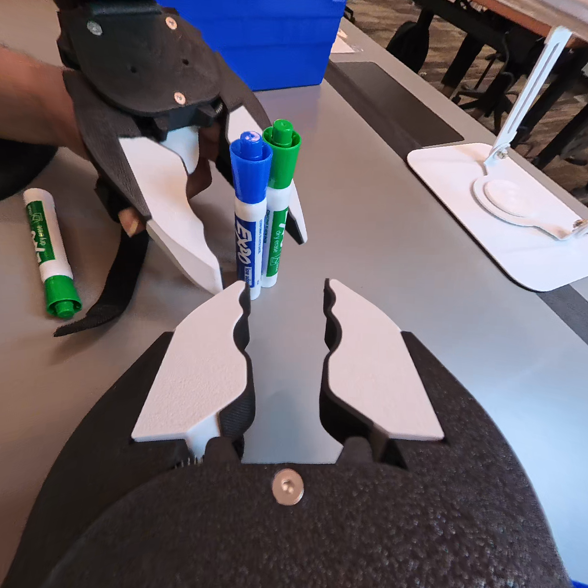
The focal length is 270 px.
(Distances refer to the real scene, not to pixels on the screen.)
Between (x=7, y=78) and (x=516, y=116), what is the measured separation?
1.515ft

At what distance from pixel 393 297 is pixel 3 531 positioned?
0.903 feet

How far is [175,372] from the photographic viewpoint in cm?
7.6

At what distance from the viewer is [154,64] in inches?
5.51

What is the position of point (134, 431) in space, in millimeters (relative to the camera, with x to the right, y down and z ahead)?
(-38, 33, 61)

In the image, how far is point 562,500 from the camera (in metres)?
0.169

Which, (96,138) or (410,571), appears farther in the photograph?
(96,138)

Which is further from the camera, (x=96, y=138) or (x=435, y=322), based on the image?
(x=435, y=322)

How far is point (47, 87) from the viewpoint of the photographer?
0.548 feet

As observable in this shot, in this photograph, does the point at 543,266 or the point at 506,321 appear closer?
the point at 506,321

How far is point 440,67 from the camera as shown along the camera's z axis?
2.749 metres

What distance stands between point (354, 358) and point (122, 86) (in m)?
0.166

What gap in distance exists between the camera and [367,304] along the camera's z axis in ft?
0.355

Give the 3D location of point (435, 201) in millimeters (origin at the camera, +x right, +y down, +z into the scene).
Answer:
(163, -106, 315)

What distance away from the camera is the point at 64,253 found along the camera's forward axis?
0.192m

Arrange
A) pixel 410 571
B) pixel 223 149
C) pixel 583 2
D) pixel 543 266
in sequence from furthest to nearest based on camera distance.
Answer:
pixel 543 266 → pixel 583 2 → pixel 223 149 → pixel 410 571

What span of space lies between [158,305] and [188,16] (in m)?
0.309

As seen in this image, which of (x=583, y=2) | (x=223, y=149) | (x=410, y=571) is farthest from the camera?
(x=583, y=2)

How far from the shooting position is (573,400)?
20.8 cm

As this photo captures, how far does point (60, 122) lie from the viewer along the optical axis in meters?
0.176

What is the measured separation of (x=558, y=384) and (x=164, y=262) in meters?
0.329

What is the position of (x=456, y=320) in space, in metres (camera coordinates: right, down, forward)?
(0.139, 0.023, 0.230)

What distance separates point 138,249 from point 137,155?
3.90 inches
